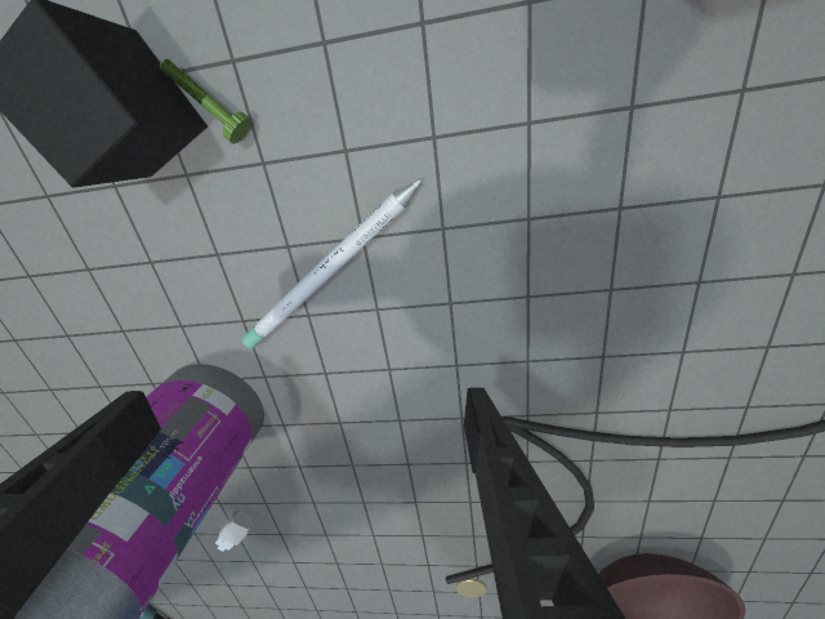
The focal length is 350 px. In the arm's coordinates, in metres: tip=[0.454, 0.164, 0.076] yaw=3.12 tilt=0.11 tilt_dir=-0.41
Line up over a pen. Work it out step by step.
Pen: pixel (331, 263)
Going straight down, the gripper lands at: (358, 312)
Error right in the image ≈ -0.008 m
Error up in the image ≈ 0.028 m
Image right, in the arm's axes = (cos(yaw), sin(yaw)) = (cos(3.12), sin(3.12)) = (-1.000, 0.022)
Image up, in the arm's axes = (-sin(yaw), cos(yaw)) = (-0.022, -1.000)
Move = error right · image right + error up · image up = -0.008 · (-1.000, 0.022) + 0.028 · (-0.022, -1.000) = (0.007, -0.028) m
New position = tip + move = (0.454, 0.164) + (0.007, -0.028) = (0.461, 0.136) m
Distance to move = √(0.007² + (-0.028)²) = 0.029 m
Lined up already (within 0.02 m)? 0.029 ≥ 0.02, so no
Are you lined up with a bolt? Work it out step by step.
Bolt: pixel (232, 123)
Going straight down, the gripper lands at: (358, 312)
Error right in the image ≈ -0.039 m
Error up in the image ≈ 0.082 m
Image right, in the arm's axes = (cos(yaw), sin(yaw)) = (cos(3.12), sin(3.12)) = (-1.000, 0.022)
Image up, in the arm's axes = (-sin(yaw), cos(yaw)) = (-0.022, -1.000)
Move = error right · image right + error up · image up = -0.039 · (-1.000, 0.022) + 0.082 · (-0.022, -1.000) = (0.037, -0.083) m
New position = tip + move = (0.454, 0.164) + (0.037, -0.083) = (0.491, 0.081) m
Distance to move = √(0.037² + (-0.083)²) = 0.091 m
Lined up (within 0.02 m)? 0.091 ≥ 0.02, so no
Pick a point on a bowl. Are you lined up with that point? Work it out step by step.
Bowl: pixel (669, 591)
Going straight down, the gripper lands at: (358, 312)
Error right in the image ≈ 0.205 m
Error up in the image ≈ -0.204 m
Image right, in the arm's axes = (cos(yaw), sin(yaw)) = (cos(3.12), sin(3.12)) = (-1.000, 0.022)
Image up, in the arm's axes = (-sin(yaw), cos(yaw)) = (-0.022, -1.000)
Move = error right · image right + error up · image up = 0.205 · (-1.000, 0.022) + (-0.204) · (-0.022, -1.000) = (-0.201, 0.209) m
New position = tip + move = (0.454, 0.164) + (-0.201, 0.209) = (0.253, 0.373) m
Distance to move = √((-0.201)² + 0.209²) = 0.290 m
Lined up (within 0.02 m)? 0.290 ≥ 0.02, so no
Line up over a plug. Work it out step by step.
Plug: pixel (235, 530)
Going straight down, the gripper lands at: (358, 312)
Error right in the image ≈ -0.096 m
Error up in the image ≈ -0.168 m
Image right, in the arm's axes = (cos(yaw), sin(yaw)) = (cos(3.12), sin(3.12)) = (-1.000, 0.022)
Image up, in the arm's axes = (-sin(yaw), cos(yaw)) = (-0.022, -1.000)
Move = error right · image right + error up · image up = -0.096 · (-1.000, 0.022) + (-0.168) · (-0.022, -1.000) = (0.100, 0.166) m
New position = tip + move = (0.454, 0.164) + (0.100, 0.166) = (0.554, 0.330) m
Distance to move = √(0.100² + 0.166²) = 0.194 m
Lined up already (within 0.02 m)? 0.194 ≥ 0.02, so no
